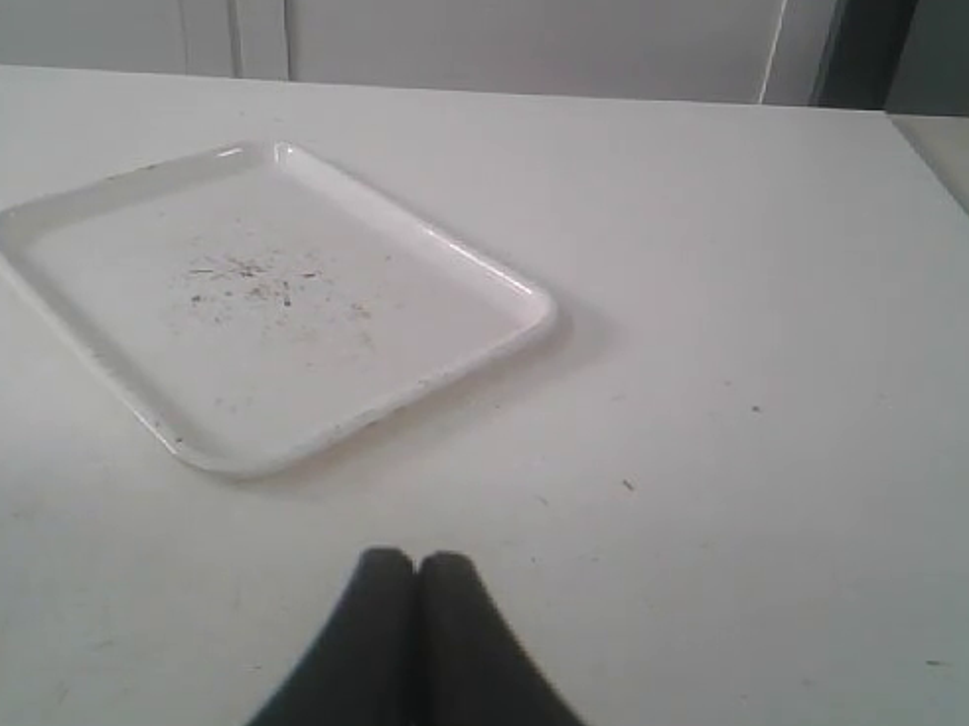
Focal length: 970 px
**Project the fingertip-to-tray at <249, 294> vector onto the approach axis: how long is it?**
About 34.9 centimeters.

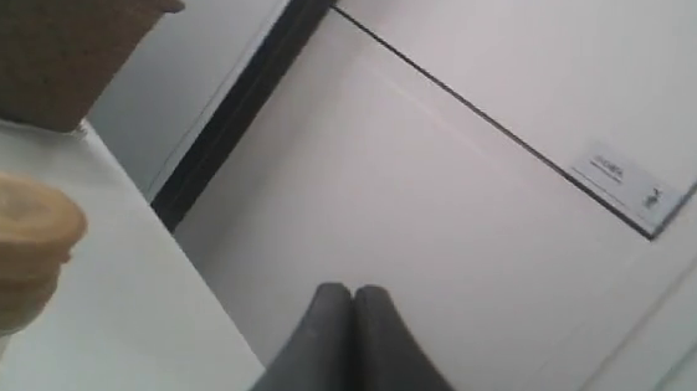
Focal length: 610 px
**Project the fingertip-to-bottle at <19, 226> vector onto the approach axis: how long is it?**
About 3.9 centimeters.

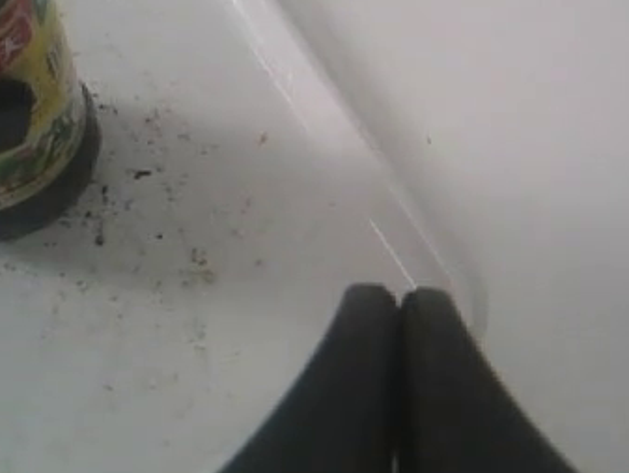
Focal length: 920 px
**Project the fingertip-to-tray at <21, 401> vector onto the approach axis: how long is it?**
About 13.6 centimeters.

